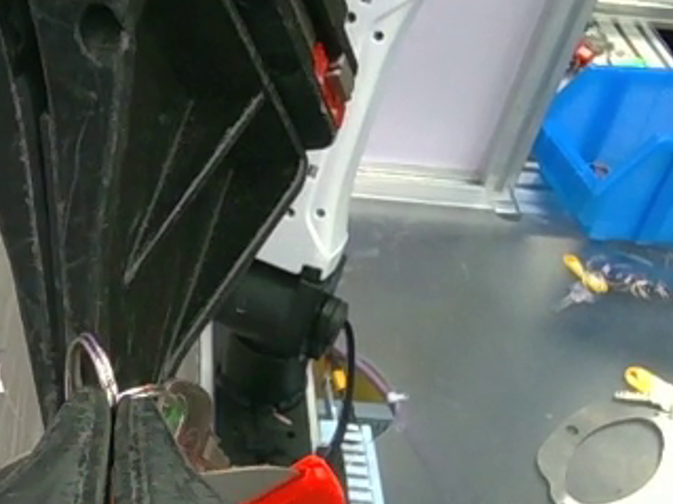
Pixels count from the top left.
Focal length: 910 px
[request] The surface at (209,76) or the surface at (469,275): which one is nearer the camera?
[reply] surface at (209,76)
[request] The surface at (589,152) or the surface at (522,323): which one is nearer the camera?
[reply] surface at (522,323)
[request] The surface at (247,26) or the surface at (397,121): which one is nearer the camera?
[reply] surface at (247,26)
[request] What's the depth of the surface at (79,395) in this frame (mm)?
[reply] 133
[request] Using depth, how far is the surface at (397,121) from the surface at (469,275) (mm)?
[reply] 172
